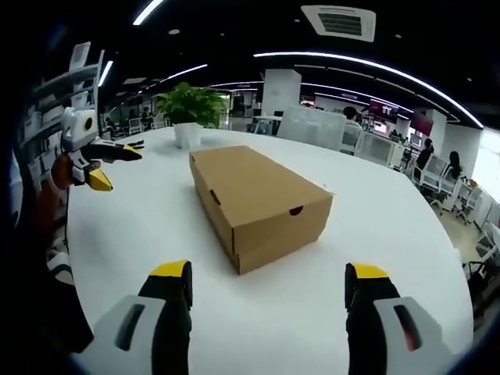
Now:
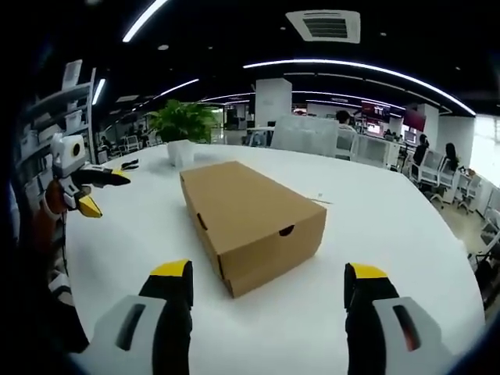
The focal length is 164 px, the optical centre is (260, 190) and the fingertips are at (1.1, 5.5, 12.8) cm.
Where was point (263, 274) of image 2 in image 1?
[269, 252]
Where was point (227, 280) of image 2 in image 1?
[236, 254]
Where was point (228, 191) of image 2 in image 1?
[240, 171]
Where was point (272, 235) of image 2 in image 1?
[283, 214]
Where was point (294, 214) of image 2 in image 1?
[302, 197]
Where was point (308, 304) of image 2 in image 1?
[311, 286]
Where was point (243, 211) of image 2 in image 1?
[255, 190]
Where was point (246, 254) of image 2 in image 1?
[256, 230]
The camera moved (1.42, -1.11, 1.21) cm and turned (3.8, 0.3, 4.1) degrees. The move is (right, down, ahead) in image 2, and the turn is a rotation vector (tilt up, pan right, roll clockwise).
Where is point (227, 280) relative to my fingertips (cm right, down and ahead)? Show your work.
Same point in image 1: (236, 254)
Lens distortion: too large to triangulate
Depth: about 16.6 cm
Right of the camera: about -3.8 cm
Down from the camera: about 10.3 cm
Offset = (right, down, depth) - fingertips = (-3.8, 10.3, 16.6) - (1.1, 5.5, 12.8) = (-4.9, 4.8, 3.8) cm
Would closing now pinch that exact spot? no
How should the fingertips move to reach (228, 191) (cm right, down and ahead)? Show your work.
Same point in image 1: (240, 171)
Lens distortion: small
With the camera's turn undone = (240, 171) rotated by (-3.8, -0.3, -4.1) degrees = (238, 183)
Parallax in x = 238 - 228 = 10 px
Pixels from centre = 238 - 260 = -22 px
Depth = (focal length * move right - pixels from centre * move ahead) / parallax = (164 * 1.42 - (-22) * 1.21) / 10 = (232.88 - (-26.62)) / 10 = 259.5 / 10 = 25.9 cm
Right of the camera: about -5.2 cm
Down from the camera: about 0.0 cm
Offset = (right, down, depth) - fingertips = (-5.2, 0.0, 25.9) - (1.1, 5.5, 12.8) = (-6.3, -5.5, 13.1) cm
Would closing now pinch that exact spot? no
